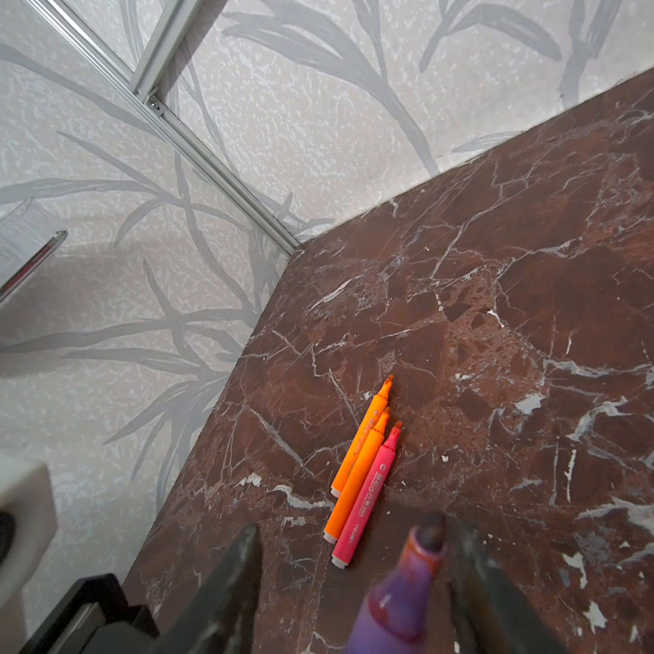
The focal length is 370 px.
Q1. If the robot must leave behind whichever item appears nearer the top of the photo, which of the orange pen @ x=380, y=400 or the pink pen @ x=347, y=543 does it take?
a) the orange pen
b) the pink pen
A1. b

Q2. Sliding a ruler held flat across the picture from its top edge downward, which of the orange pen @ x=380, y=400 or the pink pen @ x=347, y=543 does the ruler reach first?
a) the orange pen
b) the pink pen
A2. a

